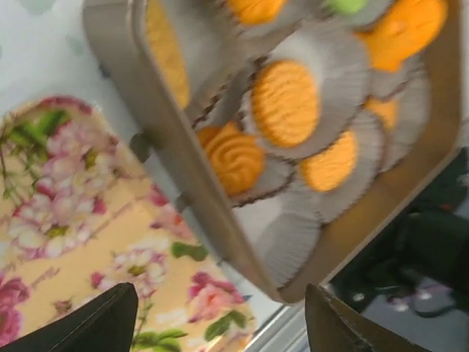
Prompt: Camera's-eye view: which sideways move, right or left, would carry the gripper clear of the pleated white paper cup at <330, 51>?
Response: left

Prompt: Would turning the camera right reduce the error in centring the pleated white paper cup at <330, 51>?
Response: yes

